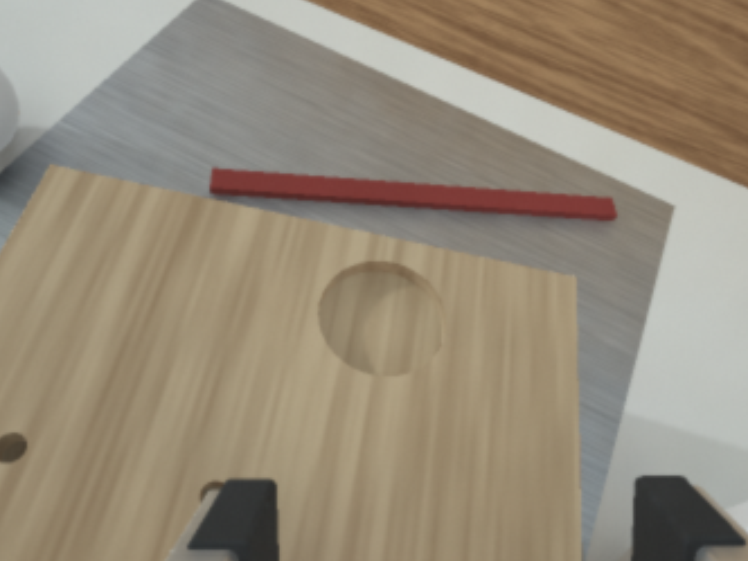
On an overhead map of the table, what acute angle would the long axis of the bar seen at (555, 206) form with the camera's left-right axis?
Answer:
About 2 degrees.
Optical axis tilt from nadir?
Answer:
About 32 degrees.
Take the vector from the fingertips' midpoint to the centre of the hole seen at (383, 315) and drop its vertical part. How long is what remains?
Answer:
About 5.7 cm.
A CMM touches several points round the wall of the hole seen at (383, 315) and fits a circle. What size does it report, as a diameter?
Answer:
About 3.4 cm.
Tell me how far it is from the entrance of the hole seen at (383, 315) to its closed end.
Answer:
About 0.6 cm.
